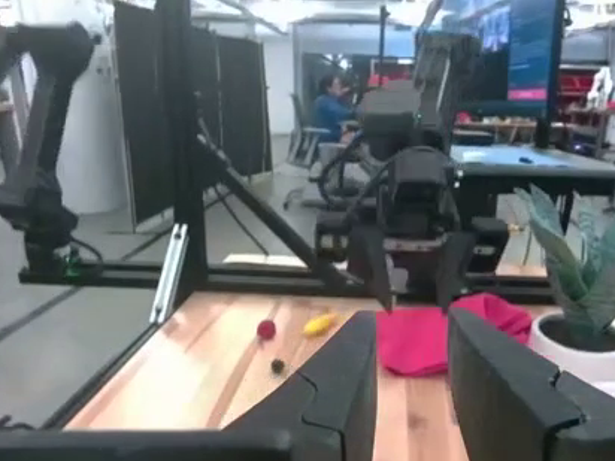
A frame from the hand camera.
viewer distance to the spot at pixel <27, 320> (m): 2.54
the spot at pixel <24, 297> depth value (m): 2.91
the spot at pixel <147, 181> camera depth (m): 3.96
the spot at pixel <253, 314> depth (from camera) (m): 0.70
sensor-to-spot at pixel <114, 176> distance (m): 4.27
